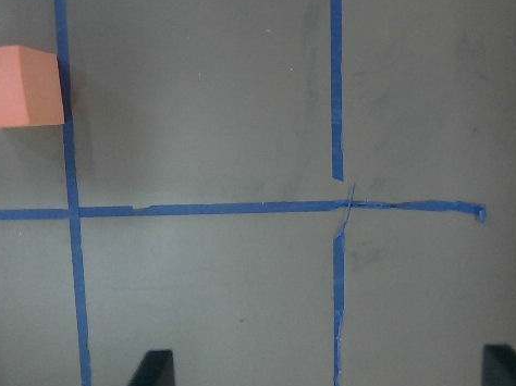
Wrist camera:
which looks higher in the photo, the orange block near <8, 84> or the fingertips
the orange block near <8, 84>

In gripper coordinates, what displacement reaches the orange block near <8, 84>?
left 23.3 centimeters; up 10.7 centimeters; forward 24.4 centimeters

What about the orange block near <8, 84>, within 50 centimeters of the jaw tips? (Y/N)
Y

